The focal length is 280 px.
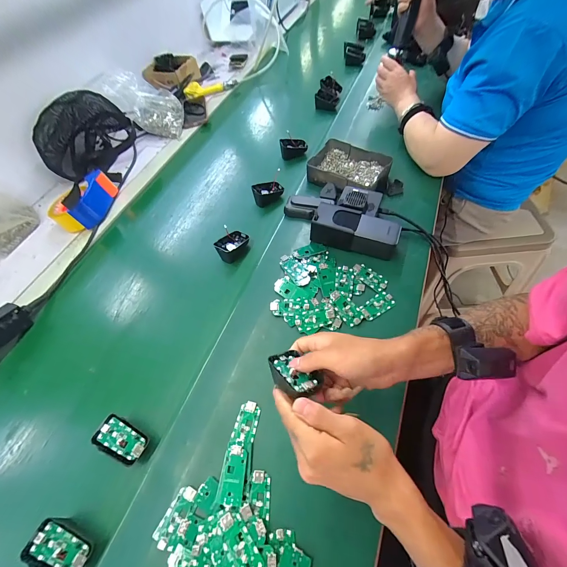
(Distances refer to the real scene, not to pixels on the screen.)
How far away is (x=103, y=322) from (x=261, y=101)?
34.79 inches

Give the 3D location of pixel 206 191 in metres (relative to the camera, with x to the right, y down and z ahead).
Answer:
(-0.192, -0.228, 0.706)

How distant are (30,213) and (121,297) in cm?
29.9

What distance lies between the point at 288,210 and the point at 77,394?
1.998ft

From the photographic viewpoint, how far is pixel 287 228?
0.599m

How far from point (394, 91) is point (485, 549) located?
85.2 centimetres

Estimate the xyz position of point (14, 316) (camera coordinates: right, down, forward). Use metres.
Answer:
(-0.491, 0.060, 0.520)

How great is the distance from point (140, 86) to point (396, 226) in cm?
87.7

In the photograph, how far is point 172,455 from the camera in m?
0.393

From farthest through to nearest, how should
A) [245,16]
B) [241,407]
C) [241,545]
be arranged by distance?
[245,16]
[241,407]
[241,545]

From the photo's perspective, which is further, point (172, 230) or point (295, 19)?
point (295, 19)

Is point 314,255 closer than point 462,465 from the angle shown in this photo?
No

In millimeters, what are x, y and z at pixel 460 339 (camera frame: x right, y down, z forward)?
(209, 66, 335)

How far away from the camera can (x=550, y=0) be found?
0.458 m

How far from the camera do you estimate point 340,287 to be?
49.6 cm

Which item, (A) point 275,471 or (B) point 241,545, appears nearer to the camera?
(B) point 241,545

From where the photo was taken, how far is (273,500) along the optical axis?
35.3cm

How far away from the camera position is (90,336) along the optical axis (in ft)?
2.221

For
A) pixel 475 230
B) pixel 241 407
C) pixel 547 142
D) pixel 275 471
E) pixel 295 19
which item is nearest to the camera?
pixel 275 471

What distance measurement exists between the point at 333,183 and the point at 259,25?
933mm

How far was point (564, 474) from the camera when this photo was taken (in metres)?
0.240

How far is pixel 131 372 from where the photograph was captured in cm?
69.3

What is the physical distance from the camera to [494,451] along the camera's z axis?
1.170 feet
